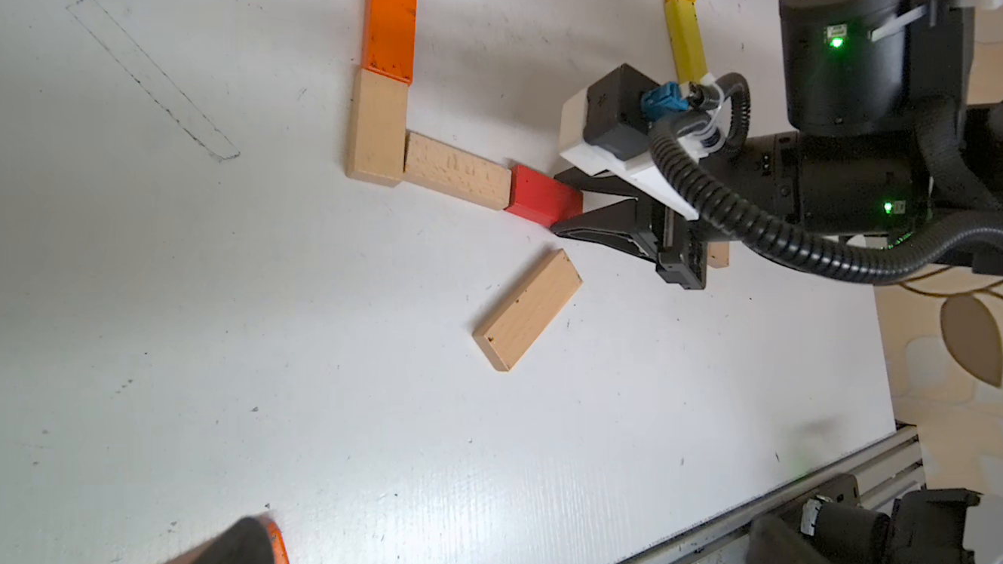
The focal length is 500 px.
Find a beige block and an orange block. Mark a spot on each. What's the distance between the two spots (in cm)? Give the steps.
Beige block: pixel (530, 307), depth: about 33.1 cm
Orange block: pixel (389, 40), depth: about 30.2 cm
Offset in the image plane: about 17.5 cm
Depth offset = 33.1 - 30.2 = 2.9 cm
Total distance = sqrt(offset in the image plane^2 + depth offset^2) = sqrt(17.5^2 + 2.9^2) = 17.7 cm
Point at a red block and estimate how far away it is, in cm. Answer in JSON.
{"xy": [545, 200], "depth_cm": 35.1}
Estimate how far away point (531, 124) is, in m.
0.372
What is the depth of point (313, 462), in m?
0.258
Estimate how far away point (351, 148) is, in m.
0.287
